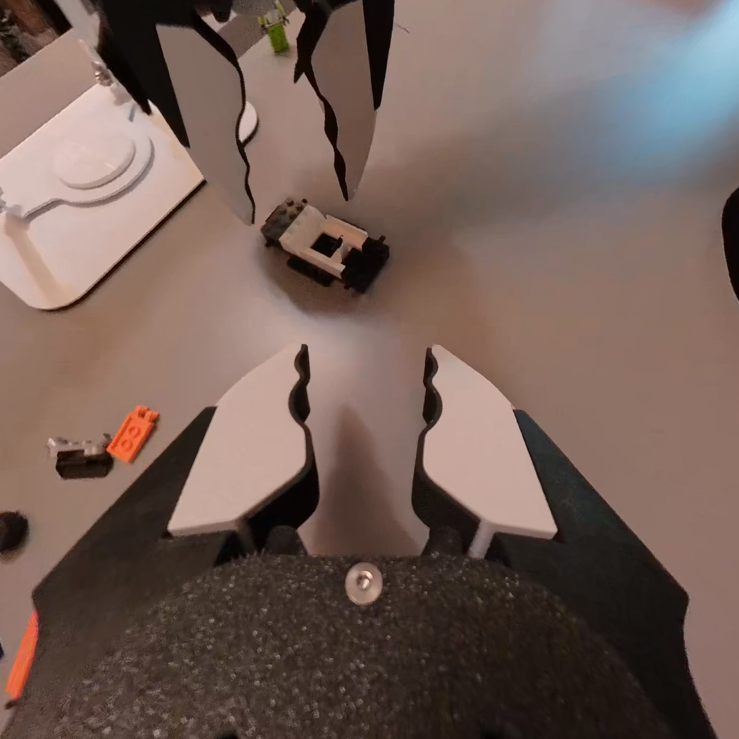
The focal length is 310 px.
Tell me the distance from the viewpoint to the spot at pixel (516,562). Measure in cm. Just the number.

5.6

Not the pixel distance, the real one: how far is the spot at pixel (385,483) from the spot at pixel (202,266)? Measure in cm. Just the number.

19.0

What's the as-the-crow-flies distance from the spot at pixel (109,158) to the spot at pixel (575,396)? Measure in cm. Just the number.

36.6

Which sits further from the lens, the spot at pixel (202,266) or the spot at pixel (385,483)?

spot at pixel (202,266)

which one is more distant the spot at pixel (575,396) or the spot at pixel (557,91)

spot at pixel (557,91)

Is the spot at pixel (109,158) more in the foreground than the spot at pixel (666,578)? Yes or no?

No

